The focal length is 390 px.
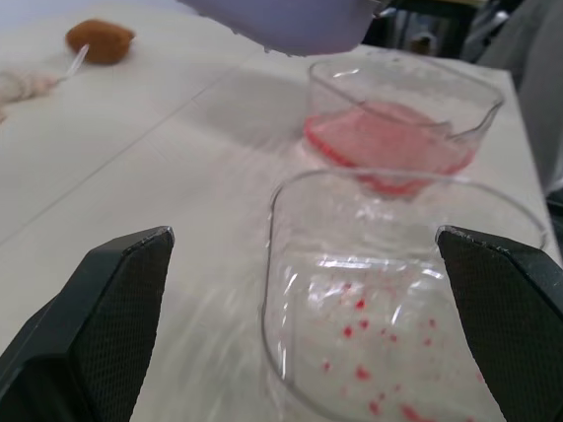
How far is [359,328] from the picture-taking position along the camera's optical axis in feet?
0.762

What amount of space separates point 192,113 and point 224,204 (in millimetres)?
166

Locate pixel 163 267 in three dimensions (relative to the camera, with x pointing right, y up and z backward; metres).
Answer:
(-0.028, -0.013, -0.091)

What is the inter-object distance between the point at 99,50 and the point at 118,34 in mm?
36

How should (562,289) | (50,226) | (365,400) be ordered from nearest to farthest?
1. (562,289)
2. (365,400)
3. (50,226)

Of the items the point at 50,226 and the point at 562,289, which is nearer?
the point at 562,289

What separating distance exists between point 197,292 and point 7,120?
30.9 cm

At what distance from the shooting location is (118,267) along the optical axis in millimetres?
69

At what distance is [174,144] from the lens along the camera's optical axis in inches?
14.93

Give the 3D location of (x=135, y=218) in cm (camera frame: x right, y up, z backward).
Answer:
(-11.1, -0.6, -29.3)

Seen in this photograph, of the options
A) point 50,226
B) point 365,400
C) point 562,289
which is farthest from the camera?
point 50,226

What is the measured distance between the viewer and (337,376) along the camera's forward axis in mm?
209

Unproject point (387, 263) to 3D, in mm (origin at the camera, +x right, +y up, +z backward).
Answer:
(75, -37, -275)

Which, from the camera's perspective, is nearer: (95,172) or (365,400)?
(365,400)

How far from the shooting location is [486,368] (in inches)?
3.08

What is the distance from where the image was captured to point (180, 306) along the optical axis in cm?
23.3

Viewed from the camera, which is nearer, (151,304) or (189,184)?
(151,304)

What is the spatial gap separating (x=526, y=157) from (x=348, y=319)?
0.304 meters

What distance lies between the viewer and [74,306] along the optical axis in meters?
0.061

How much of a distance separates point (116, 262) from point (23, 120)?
0.413m

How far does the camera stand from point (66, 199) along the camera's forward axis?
0.998ft

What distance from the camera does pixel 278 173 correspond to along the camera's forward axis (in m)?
0.357

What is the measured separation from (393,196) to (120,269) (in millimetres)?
300
